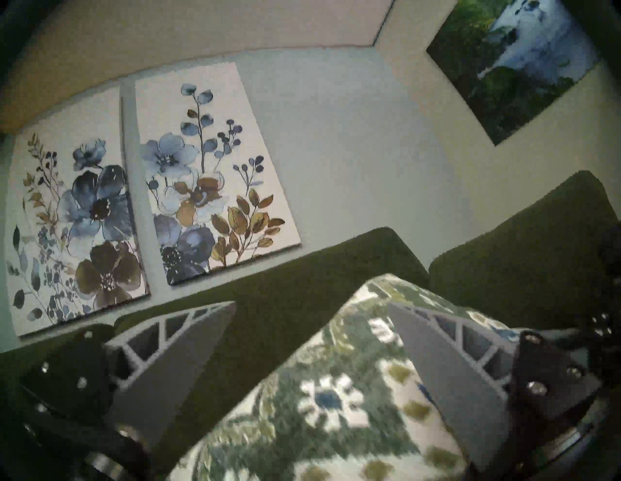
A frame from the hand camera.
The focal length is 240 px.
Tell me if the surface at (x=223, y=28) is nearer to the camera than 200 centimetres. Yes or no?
yes

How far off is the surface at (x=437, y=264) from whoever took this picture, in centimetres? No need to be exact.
63

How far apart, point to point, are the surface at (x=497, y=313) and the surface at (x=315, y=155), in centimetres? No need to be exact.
114

